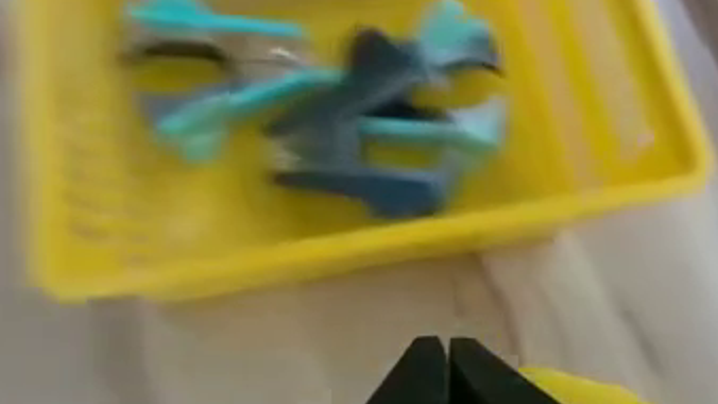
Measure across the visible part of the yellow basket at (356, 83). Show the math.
Physical size ≈ 15.6 cm
Edge pixels: (20, 90), (683, 78)
Apparent size = sqrt((683 - 20)^2 + (90 - 78)^2) = 663 px
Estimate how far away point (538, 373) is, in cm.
19.8
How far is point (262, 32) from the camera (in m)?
0.211
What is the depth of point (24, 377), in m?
0.188
